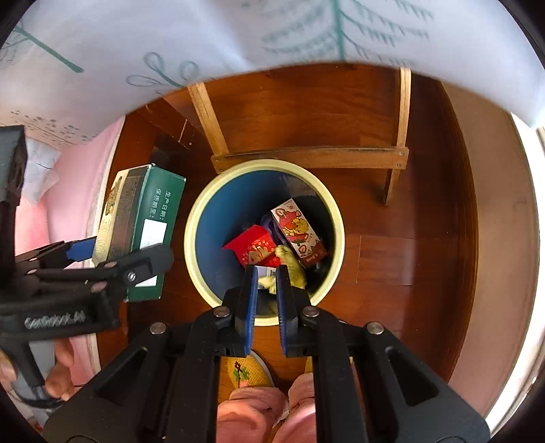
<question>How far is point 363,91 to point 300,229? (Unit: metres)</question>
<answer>0.568 meters</answer>
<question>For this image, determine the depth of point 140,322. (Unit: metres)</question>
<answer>0.646 meters</answer>
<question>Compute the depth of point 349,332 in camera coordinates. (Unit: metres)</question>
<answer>0.065 meters</answer>
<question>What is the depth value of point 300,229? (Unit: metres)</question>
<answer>0.406 meters</answer>
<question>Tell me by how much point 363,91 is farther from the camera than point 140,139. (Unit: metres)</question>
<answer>0.096 meters</answer>
